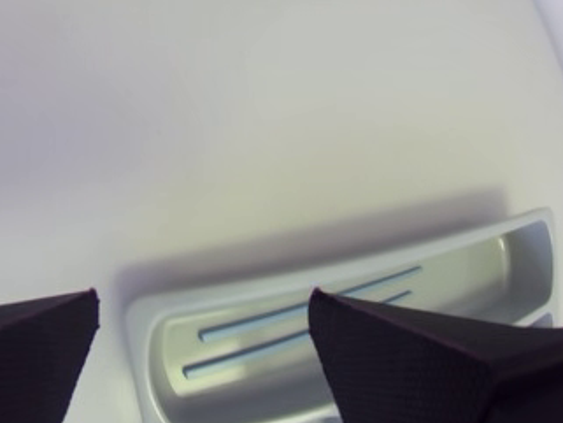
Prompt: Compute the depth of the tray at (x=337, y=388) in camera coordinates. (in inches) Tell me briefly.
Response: Looks like 3.5 inches.

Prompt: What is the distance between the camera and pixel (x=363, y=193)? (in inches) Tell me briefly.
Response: Around 11.4 inches.

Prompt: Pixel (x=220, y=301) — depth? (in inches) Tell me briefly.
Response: Approximately 7.9 inches.

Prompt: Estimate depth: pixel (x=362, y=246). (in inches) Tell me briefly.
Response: Around 11.2 inches.

